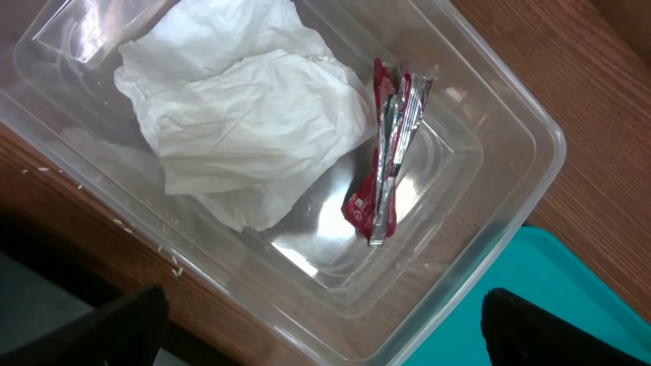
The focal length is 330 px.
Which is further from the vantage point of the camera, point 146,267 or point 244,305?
point 146,267

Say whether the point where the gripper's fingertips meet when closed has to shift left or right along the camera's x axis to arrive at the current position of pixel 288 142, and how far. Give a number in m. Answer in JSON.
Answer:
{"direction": "left", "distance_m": 0.026}

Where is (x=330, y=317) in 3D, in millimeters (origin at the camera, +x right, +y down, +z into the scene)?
(2, 113, 279)

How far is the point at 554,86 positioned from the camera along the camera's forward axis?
0.978 feet

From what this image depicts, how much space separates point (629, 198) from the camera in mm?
320

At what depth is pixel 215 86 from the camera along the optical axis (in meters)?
0.226

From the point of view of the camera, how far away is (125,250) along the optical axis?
0.828 ft

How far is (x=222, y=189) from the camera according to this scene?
0.693ft

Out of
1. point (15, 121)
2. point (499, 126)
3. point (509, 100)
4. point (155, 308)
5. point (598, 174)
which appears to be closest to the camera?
point (155, 308)

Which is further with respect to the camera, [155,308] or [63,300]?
[63,300]

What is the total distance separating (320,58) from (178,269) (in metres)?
0.195

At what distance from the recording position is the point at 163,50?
22.9 cm

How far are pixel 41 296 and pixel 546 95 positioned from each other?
0.449 meters

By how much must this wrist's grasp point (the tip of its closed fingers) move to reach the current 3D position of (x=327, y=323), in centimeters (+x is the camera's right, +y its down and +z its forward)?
(0.1, 8.4, 18.3)

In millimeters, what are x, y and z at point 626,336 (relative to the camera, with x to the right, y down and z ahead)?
(299, 152, 328)

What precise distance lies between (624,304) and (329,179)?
313 mm

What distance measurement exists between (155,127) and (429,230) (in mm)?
228

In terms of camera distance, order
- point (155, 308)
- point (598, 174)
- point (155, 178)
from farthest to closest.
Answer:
1. point (598, 174)
2. point (155, 178)
3. point (155, 308)

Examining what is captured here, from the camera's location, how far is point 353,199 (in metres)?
0.256

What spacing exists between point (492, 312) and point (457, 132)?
0.214 meters

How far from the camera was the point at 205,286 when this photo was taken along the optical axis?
0.263m

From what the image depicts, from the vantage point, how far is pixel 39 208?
241mm

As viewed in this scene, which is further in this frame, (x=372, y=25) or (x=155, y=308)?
(x=372, y=25)

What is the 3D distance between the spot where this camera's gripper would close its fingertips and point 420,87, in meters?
0.142

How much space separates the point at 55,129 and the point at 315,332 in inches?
9.80

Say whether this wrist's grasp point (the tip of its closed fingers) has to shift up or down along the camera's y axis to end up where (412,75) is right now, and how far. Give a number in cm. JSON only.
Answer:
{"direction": "up", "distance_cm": 9.6}

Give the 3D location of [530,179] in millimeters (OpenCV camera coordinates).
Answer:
(119, -3, 192)
